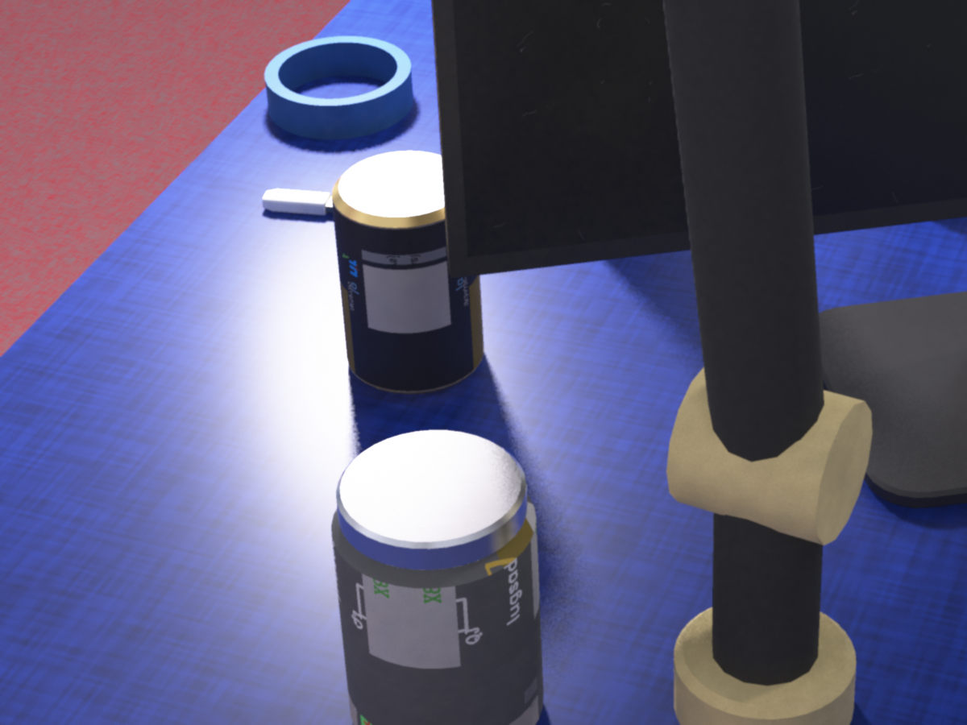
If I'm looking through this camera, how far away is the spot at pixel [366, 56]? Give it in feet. 5.1 feet
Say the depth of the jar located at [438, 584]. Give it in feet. 3.2 feet
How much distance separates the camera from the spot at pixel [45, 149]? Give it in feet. 9.3 feet
